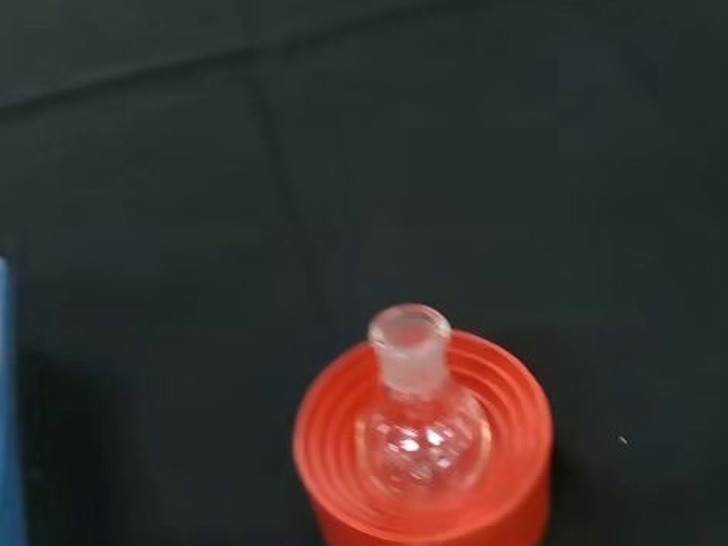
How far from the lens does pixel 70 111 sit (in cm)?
61.4

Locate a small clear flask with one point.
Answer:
(419, 423)

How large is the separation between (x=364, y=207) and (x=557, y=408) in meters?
0.164

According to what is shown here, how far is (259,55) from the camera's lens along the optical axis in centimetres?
62.8

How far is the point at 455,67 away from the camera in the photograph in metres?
0.589

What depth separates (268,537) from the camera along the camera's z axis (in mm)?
385

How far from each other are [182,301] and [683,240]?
0.251 metres

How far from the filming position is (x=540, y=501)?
1.152 ft

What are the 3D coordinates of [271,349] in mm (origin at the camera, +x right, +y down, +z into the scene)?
(-44, 37, 454)

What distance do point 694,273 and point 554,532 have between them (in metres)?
0.153

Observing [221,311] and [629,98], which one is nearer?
[221,311]

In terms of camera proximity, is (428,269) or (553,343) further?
(428,269)

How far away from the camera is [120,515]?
40.3 cm

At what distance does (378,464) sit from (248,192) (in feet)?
0.760

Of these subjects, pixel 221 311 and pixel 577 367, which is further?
pixel 221 311

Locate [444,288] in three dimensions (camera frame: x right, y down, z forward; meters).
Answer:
(0.039, 0.008, 0.466)

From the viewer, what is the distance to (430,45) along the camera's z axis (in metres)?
0.609

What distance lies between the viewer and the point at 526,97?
56.0cm
